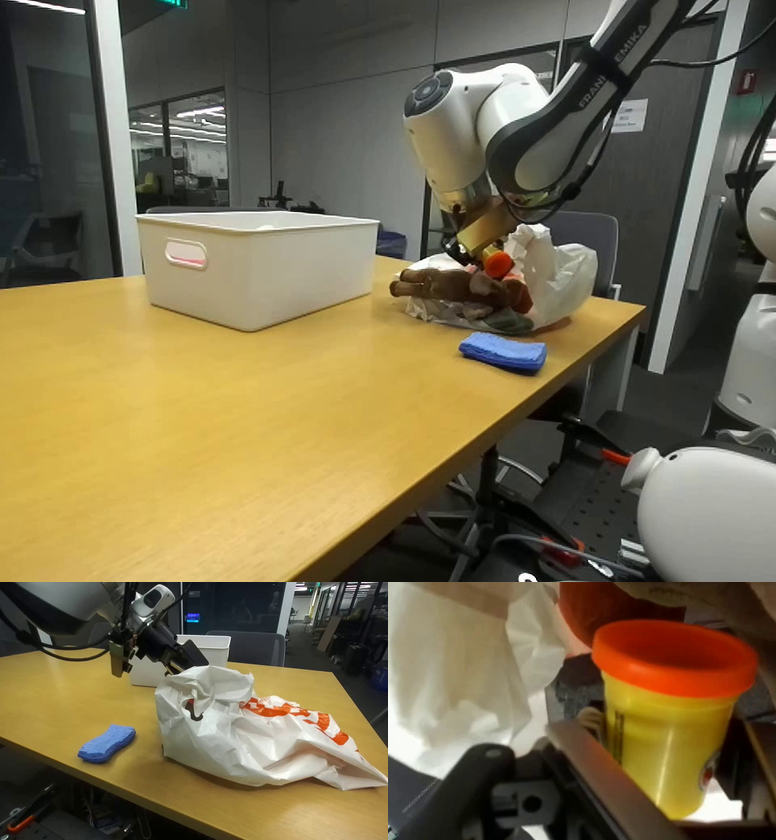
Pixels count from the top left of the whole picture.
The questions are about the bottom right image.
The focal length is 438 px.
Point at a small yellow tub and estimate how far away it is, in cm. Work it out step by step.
Location: (666, 743)
Opposite edges: (604, 686), (725, 737)
Size in pixels = √((725 − 604)² + (737 − 686)²) = 131 px
Actual size ≈ 3.9 cm
Depth = focal length × actual size ÷ size in pixels = 438 × 3.9 ÷ 131 = 13.0 cm
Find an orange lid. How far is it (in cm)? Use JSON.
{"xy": [675, 655], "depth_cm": 12.9}
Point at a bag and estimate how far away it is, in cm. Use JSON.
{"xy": [427, 625], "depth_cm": 11.0}
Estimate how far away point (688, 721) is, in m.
0.120
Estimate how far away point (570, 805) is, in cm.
11.0
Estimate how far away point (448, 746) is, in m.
0.130
